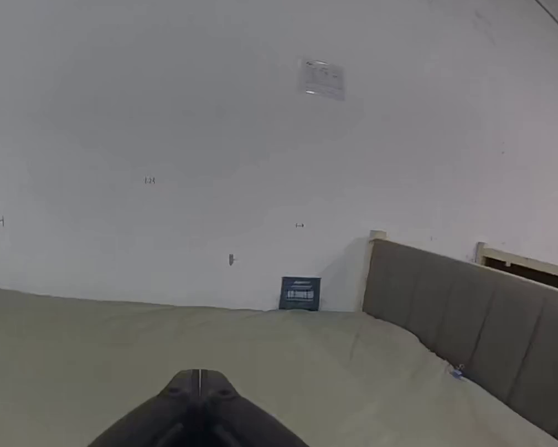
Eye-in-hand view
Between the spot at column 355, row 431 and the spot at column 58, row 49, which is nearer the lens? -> spot at column 355, row 431
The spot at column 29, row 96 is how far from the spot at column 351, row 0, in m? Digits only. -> 1.528
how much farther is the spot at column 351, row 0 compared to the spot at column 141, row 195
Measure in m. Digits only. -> 0.205
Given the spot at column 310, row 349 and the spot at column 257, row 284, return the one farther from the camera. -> spot at column 257, row 284
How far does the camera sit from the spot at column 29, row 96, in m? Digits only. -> 0.918
